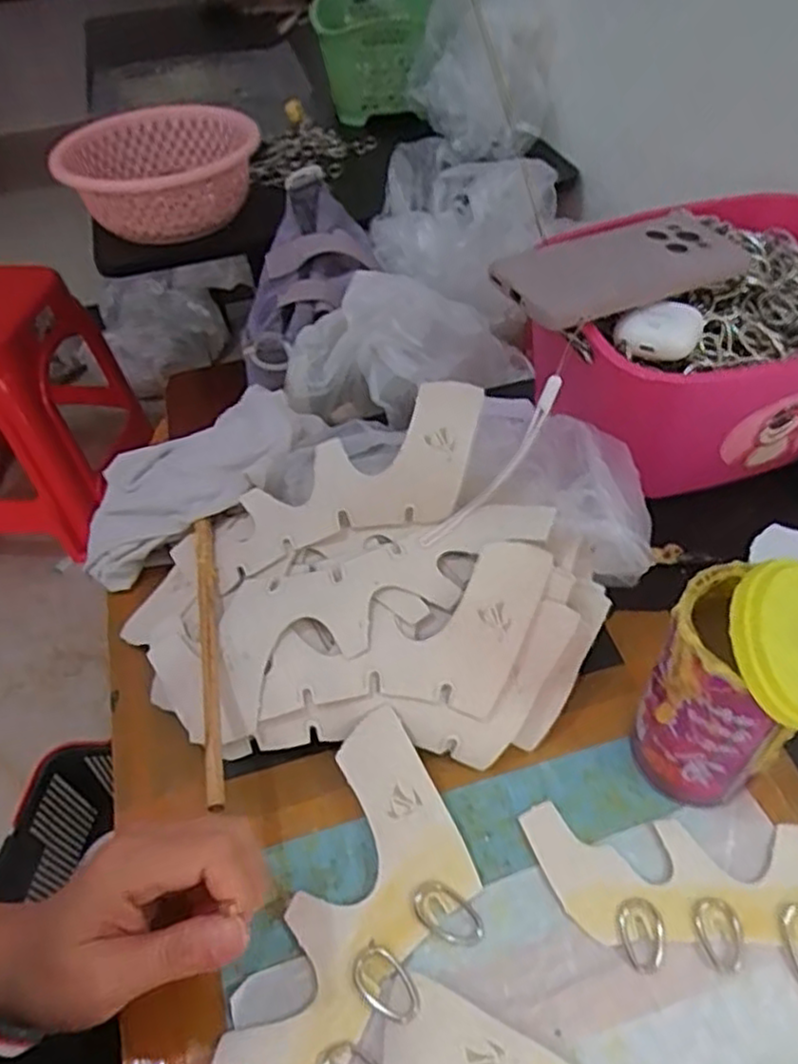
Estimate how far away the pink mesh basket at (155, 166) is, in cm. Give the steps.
Edge pixels: (49, 173), (261, 138)
True size across the line of sight ≈ 25.3 cm
Apparent size = √((261 − 49)² + (173 − 138)²) = 215 px
Focal length ≈ 710 px
Distance = focal length × true size / apparent size = 710 × 25.3 / 215 = 83.5 cm
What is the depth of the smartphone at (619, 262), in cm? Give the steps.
Edge pixels: (515, 300), (728, 234)
True size across the line of sight ≈ 14.4 cm
Apparent size = √((728 − 515)² + (300 − 234)²) = 223 px
Distance = focal length × true size / apparent size = 710 × 14.4 / 223 = 45.8 cm
